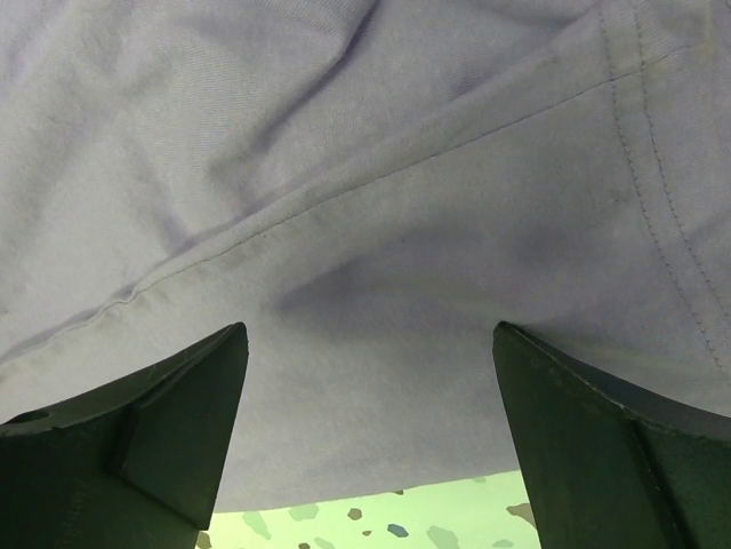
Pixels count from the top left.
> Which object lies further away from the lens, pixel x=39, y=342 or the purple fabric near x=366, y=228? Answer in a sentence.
Of the pair pixel x=39, y=342 and the purple fabric near x=366, y=228, the one farther out is pixel x=39, y=342.
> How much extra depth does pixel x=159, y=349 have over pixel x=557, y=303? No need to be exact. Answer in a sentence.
In this image, pixel x=159, y=349 is behind pixel x=557, y=303 by roughly 0.05 m.
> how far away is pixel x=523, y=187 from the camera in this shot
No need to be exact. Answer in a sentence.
The distance between the lens and pixel x=523, y=187 is 0.13 m.
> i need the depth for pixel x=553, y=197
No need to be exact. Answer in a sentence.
From the lens, pixel x=553, y=197 is about 0.13 m away.
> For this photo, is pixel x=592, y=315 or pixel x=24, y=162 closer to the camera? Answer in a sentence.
In this photo, of pixel x=592, y=315 and pixel x=24, y=162, the one closer to the camera is pixel x=592, y=315.
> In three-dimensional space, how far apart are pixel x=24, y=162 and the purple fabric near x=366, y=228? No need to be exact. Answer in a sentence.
Pixel x=24, y=162 and the purple fabric near x=366, y=228 sit about 0.14 m from each other.
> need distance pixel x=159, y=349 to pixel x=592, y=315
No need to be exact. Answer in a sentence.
The segment joining pixel x=159, y=349 and pixel x=592, y=315 has a length of 0.17 m.
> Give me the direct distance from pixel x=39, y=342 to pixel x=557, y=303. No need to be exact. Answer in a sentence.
Taking depth into account, pixel x=39, y=342 and pixel x=557, y=303 are 0.23 m apart.
